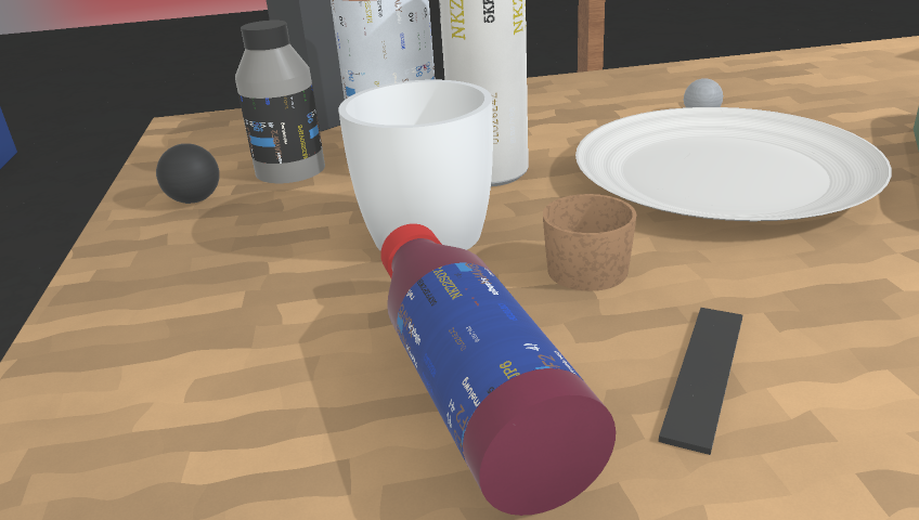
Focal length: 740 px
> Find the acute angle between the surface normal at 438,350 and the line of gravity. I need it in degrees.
53 degrees
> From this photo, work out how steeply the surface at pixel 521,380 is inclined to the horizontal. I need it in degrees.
9 degrees
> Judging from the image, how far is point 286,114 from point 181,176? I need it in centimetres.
8.0 cm
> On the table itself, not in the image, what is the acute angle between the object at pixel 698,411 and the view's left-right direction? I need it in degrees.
65 degrees
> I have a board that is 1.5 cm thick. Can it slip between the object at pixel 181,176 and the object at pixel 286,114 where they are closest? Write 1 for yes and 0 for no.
1
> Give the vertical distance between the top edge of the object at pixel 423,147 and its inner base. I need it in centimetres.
7.6 cm
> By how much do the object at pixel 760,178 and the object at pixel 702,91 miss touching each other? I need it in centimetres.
0.9 cm
